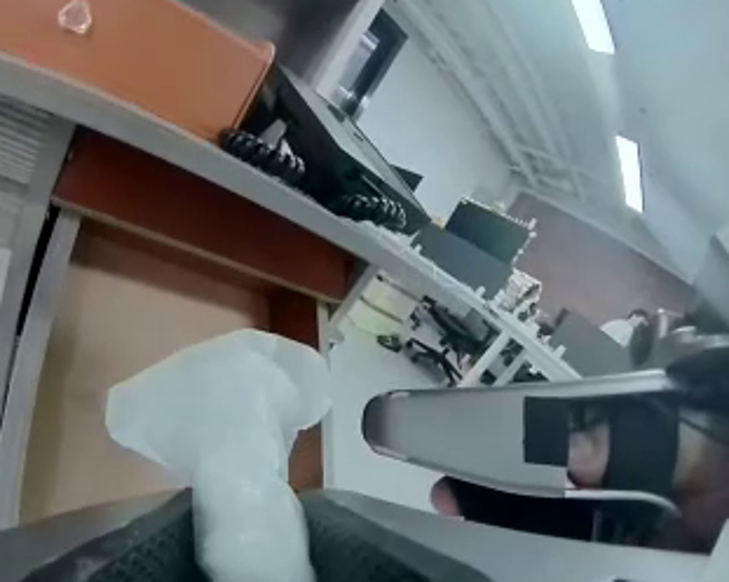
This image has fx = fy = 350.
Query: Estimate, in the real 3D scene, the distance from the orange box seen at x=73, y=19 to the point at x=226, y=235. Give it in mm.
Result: 154 millimetres.
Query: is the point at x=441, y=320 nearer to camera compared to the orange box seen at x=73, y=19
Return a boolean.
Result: False
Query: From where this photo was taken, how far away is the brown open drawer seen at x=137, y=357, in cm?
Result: 18.5 centimetres.
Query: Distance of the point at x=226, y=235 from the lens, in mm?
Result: 188 millimetres.
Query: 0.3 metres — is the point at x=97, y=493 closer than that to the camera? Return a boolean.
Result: True
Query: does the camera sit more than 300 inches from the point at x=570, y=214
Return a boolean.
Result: False
